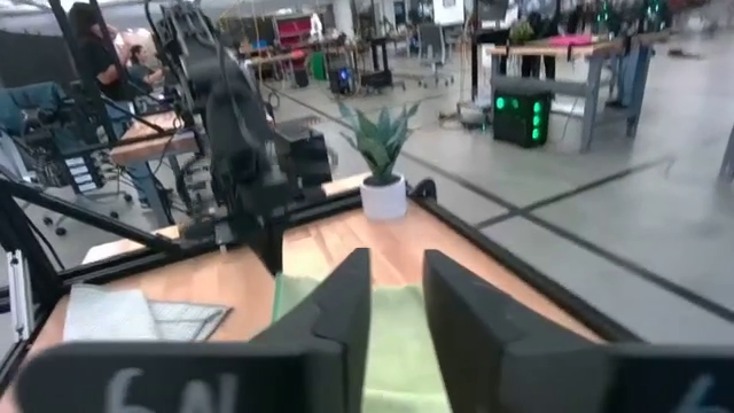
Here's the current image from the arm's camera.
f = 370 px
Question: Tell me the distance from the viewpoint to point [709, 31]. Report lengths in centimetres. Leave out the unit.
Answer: 423.0

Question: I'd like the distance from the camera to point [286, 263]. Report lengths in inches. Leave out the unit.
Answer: 26.8

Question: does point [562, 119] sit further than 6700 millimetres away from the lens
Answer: No

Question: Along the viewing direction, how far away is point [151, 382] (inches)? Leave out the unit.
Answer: 1.4

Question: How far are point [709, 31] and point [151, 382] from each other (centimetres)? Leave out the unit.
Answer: 608.5

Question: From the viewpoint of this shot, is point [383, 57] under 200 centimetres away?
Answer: No

